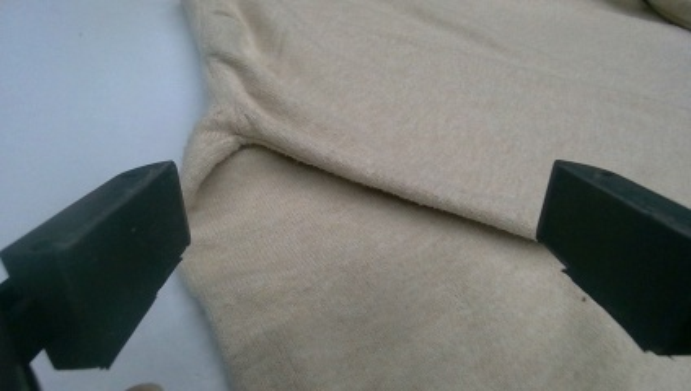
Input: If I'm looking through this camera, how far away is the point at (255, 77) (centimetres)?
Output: 19.2 cm
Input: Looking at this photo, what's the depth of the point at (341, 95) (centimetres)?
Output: 20.8 cm
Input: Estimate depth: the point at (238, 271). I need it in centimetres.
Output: 13.2 cm
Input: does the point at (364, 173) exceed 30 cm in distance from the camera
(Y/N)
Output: N
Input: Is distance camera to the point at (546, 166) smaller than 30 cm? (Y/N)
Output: Y
